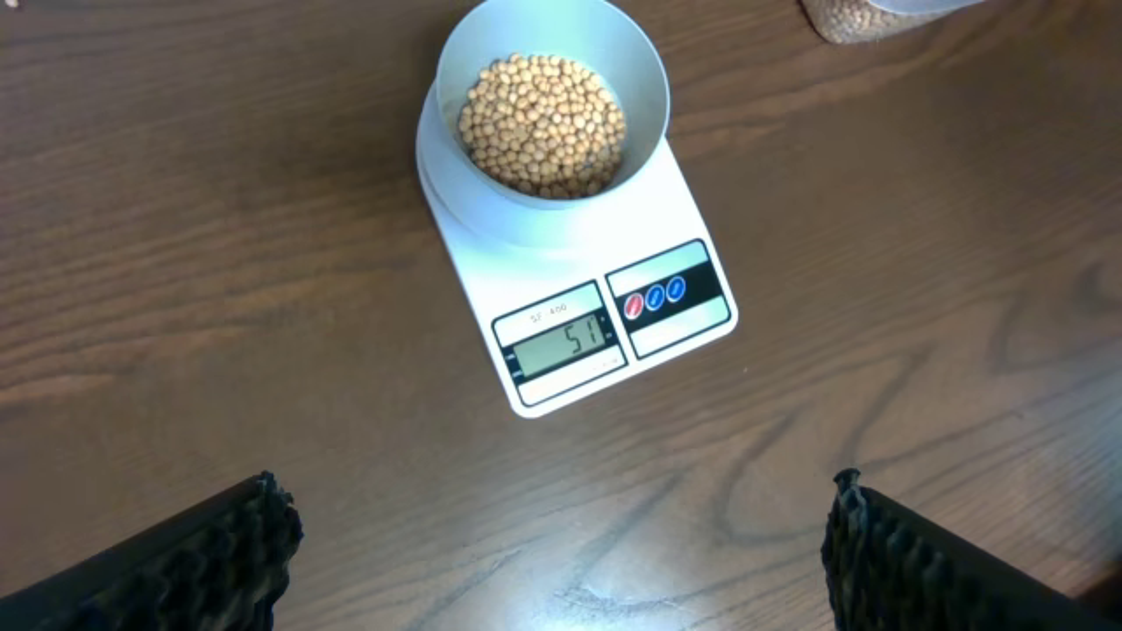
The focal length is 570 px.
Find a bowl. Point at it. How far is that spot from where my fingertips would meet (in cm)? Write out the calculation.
Where the fingertips would meet: pixel (561, 517), depth ≈ 9.5 cm
Bowl: pixel (582, 32), depth ≈ 31.7 cm
Ahead = object depth − fingertip depth = 31.7 − 9.5 = 22.2 cm
Right of the fingertips ≈ 1.0 cm
Down from the fingertips ≈ -19.2 cm
Total distance = √(ahead² + right² + down²) = √(22.2² + 1.0² + (-19.2)²) = 29.4 cm
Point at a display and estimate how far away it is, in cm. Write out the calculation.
Location: (570, 340)
Edges: (520, 362), (601, 328)
Span in pixels = √((601 − 520)² + (362 − 328)²) = 88 px
Physical span ≈ 5.2 cm
Distance = focal length × physical span ÷ span in pixels = 570 × 5.2 ÷ 88 = 33.7 cm
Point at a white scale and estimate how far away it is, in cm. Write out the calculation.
Location: (593, 281)
Edges: (455, 265), (681, 174)
Span in pixels = √((681 − 455)² + (265 − 174)²) = 244 px
Physical span ≈ 15.1 cm
Distance = focal length × physical span ÷ span in pixels = 570 × 15.1 ÷ 244 = 35.3 cm
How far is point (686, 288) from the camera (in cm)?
35.1
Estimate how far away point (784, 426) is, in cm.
36.8
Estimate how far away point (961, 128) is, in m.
0.423
